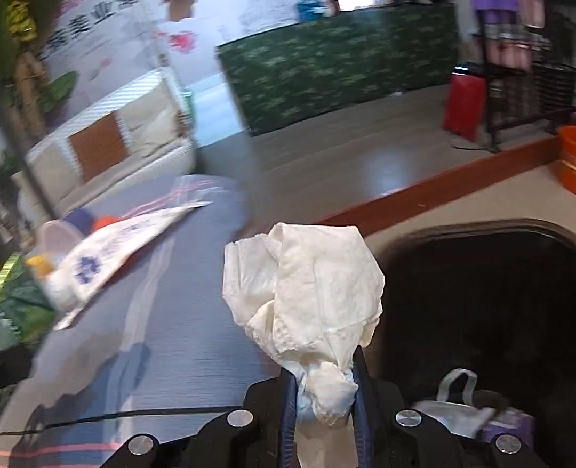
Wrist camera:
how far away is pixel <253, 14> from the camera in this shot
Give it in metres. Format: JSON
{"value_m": 2.255}
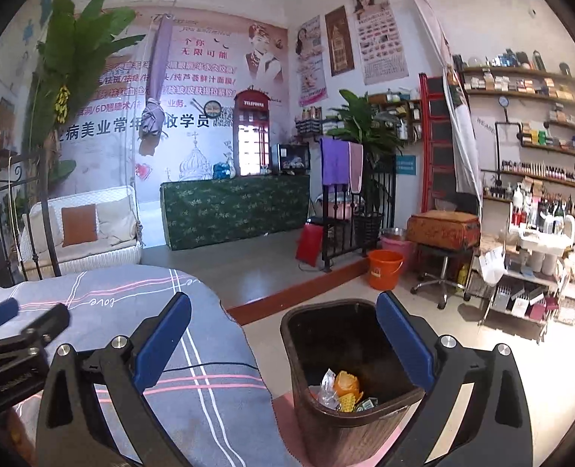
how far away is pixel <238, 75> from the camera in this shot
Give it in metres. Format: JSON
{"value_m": 2.738}
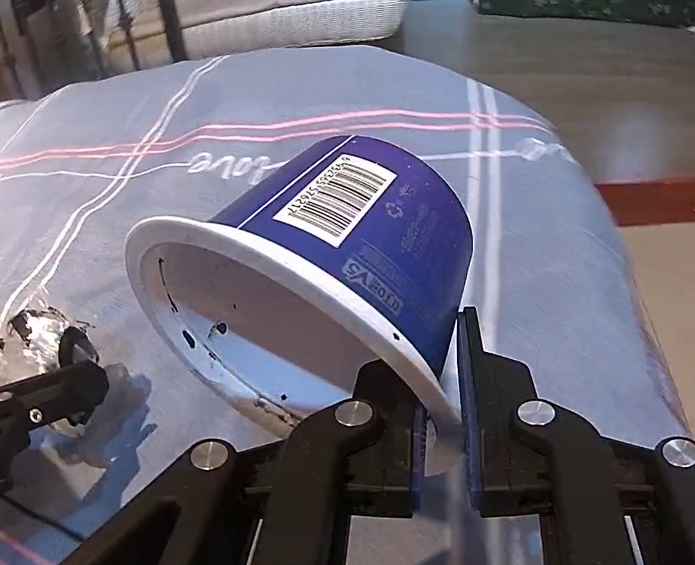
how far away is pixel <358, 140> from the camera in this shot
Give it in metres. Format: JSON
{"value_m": 0.137}
